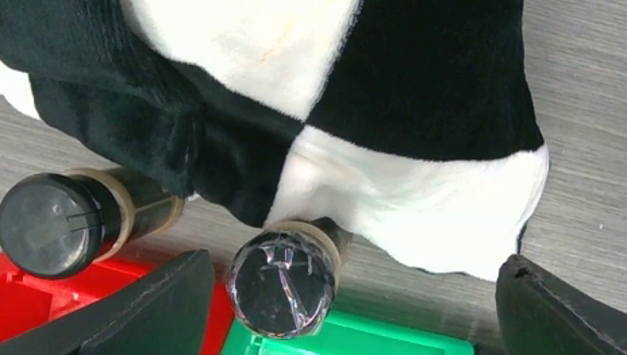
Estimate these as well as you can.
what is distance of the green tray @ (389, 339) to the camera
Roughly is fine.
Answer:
It's 0.29 m away.
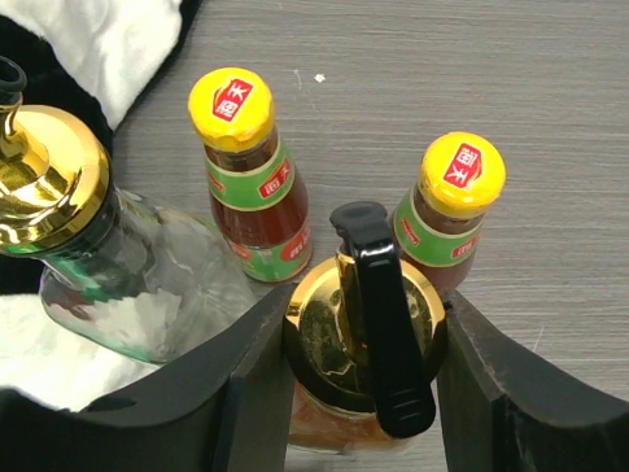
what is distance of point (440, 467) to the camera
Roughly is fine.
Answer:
It's 0.35 m away.
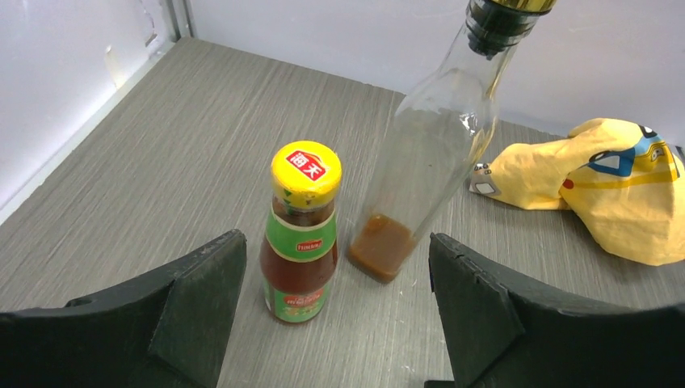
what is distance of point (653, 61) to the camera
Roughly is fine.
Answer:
It's 0.43 m away.
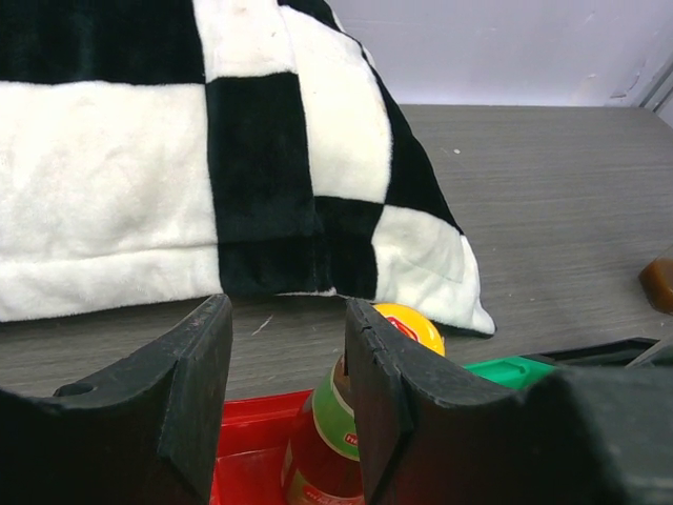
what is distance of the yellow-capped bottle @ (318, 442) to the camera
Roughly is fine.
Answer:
It's 0.20 m away.
